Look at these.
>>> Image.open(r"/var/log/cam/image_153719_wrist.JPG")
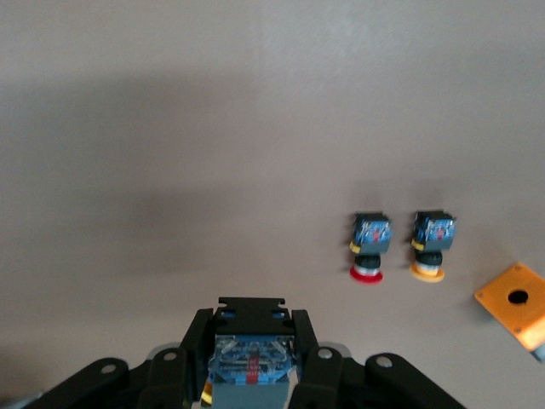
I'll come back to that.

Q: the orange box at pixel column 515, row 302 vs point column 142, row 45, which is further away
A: orange box at pixel column 515, row 302
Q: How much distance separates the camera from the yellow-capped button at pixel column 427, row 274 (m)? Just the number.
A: 0.379
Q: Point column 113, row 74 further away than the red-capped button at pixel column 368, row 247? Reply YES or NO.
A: NO
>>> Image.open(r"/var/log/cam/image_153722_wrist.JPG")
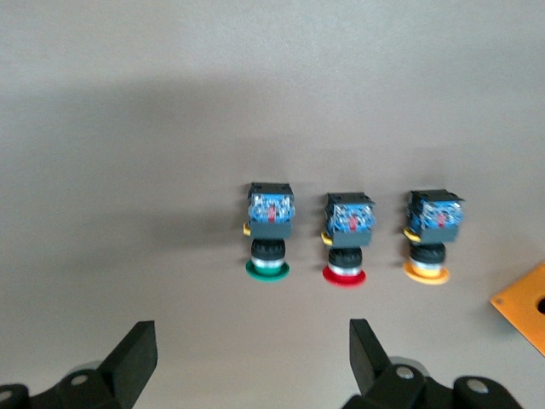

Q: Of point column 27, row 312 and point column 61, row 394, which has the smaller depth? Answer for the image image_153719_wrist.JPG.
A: point column 61, row 394
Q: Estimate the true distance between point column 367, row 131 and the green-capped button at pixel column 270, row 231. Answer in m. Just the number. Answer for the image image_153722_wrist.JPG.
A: 0.110
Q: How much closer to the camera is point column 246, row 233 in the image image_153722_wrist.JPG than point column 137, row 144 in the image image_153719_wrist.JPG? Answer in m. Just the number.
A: 0.049
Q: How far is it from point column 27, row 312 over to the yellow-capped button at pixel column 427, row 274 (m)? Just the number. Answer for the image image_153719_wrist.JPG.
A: 0.464
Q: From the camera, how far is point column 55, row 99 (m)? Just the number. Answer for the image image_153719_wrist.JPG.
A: 0.293
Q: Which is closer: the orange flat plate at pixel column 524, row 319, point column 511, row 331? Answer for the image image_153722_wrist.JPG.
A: orange flat plate at pixel column 524, row 319
